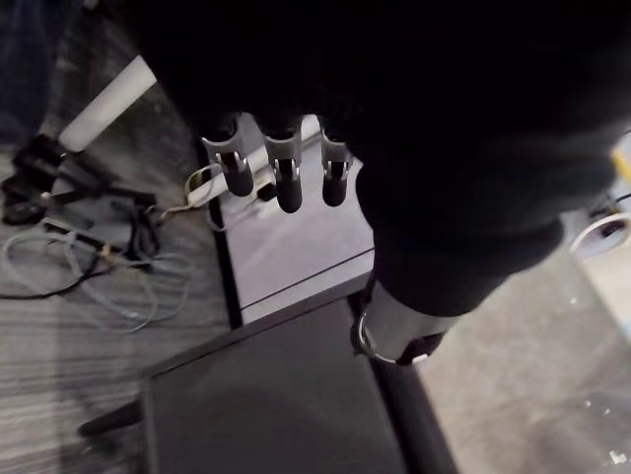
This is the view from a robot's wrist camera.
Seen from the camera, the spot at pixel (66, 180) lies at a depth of sixty-three centimetres.
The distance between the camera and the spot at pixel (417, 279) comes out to seven centimetres.
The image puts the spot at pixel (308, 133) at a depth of eighty-six centimetres.
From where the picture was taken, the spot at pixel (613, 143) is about four centimetres away.
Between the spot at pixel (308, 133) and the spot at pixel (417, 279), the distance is eighty-six centimetres.
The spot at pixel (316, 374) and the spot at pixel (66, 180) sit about seventy centimetres from each other.
